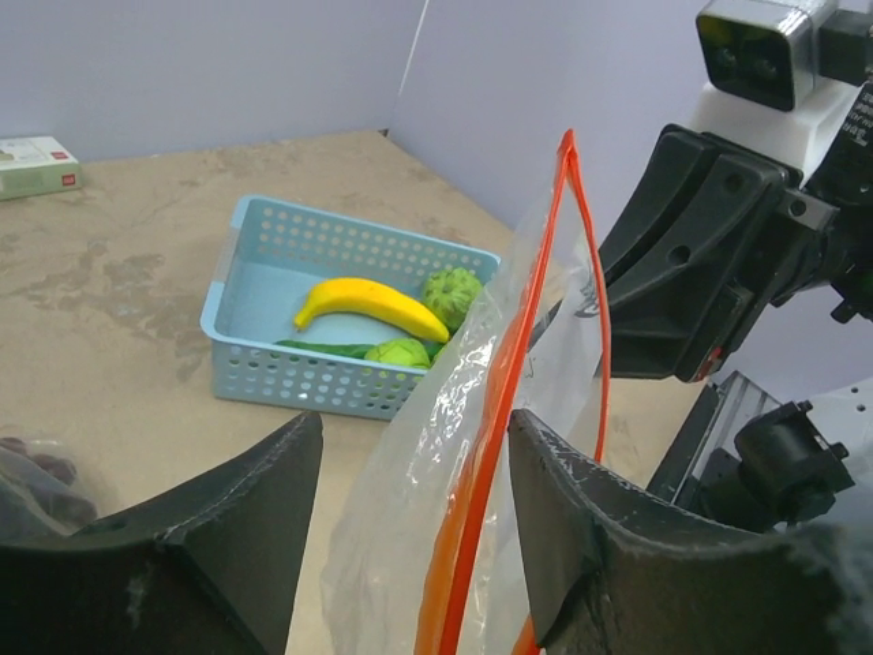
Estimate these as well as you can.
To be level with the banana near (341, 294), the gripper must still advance 32 cm.
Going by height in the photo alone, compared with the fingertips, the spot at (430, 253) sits higher.
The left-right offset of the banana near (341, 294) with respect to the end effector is 10 cm to the left.
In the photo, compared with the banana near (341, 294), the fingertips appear lower.
